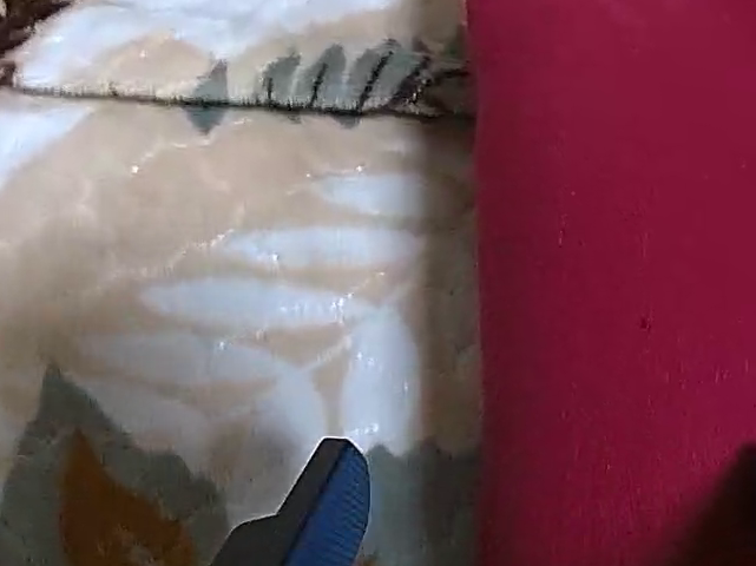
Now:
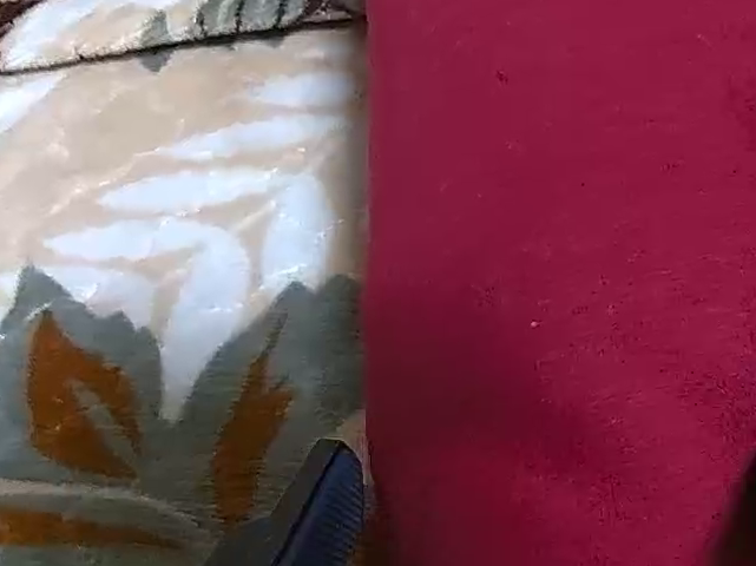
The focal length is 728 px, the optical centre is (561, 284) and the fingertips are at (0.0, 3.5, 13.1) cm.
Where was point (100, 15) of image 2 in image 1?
[146, 48]
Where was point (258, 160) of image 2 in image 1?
[333, 280]
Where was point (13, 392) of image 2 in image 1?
[44, 530]
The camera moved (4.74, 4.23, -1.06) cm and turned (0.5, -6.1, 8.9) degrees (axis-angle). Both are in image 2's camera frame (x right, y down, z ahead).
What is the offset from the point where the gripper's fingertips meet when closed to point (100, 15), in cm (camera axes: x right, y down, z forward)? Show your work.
Same point in image 1: (146, 48)
Lens distortion: too large to triangulate
Estimated depth ≈ 19.8 cm
Right of the camera ≈ -15.6 cm
Down from the camera ≈ -9.1 cm
From the fingertips = (right, down, depth) - fingertips = (-15.6, -9.1, 19.8) - (0.0, 3.5, 13.1) = (-15.6, -12.6, 6.7) cm
Would closing now pinch that exact spot? no
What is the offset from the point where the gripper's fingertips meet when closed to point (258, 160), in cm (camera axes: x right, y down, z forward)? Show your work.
Same point in image 1: (333, 280)
Lens distortion: too large to triangulate
Estimated depth ≈ 18.8 cm
Right of the camera ≈ -8.4 cm
Down from the camera ≈ -3.4 cm
From the fingertips = (right, down, depth) - fingertips = (-8.4, -3.4, 18.8) - (0.0, 3.5, 13.1) = (-8.4, -6.9, 5.7) cm
Would closing now pinch that exact spot? no
